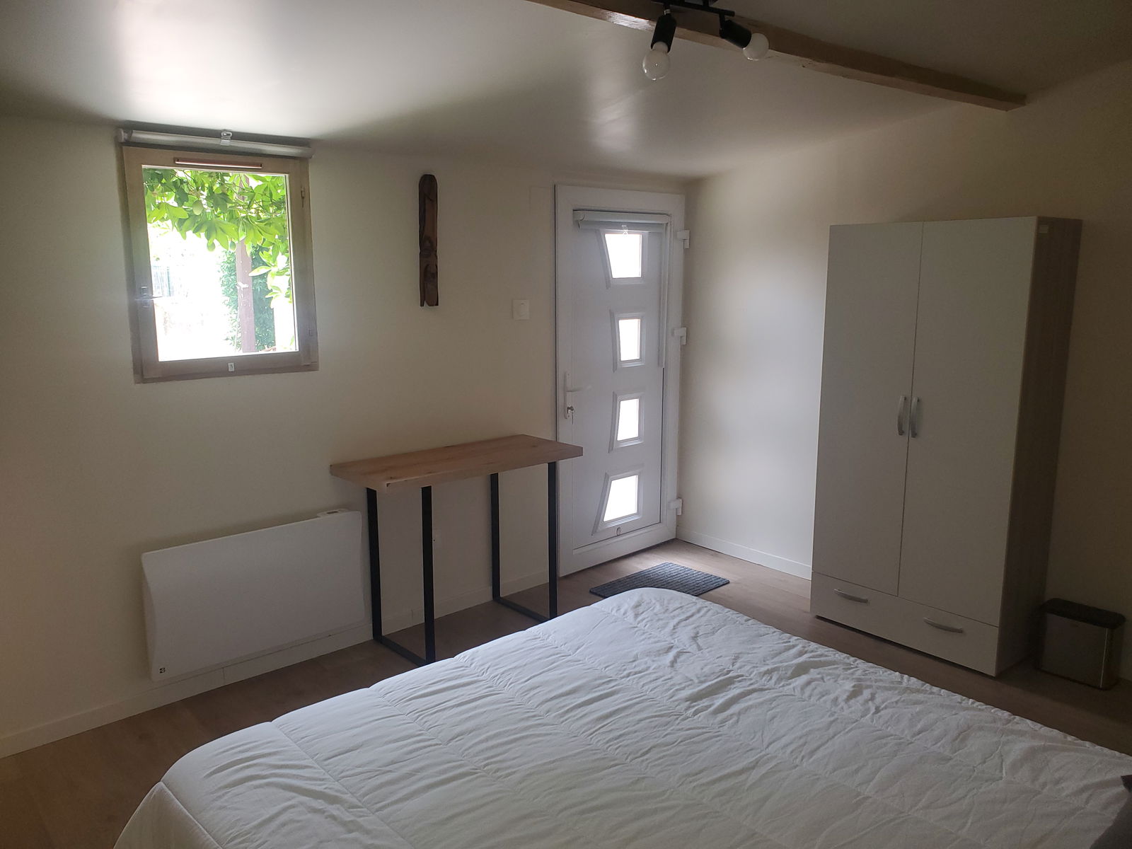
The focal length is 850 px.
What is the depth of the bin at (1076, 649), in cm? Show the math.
Edge pixels: (1082, 603), (1082, 684)
Physical size ≈ 30.9 cm
Apparent size = 684 - 603 = 81 px
Depth = focal length · physical size / apparent size = 850 · 30.9 / 81 = 324.3 cm
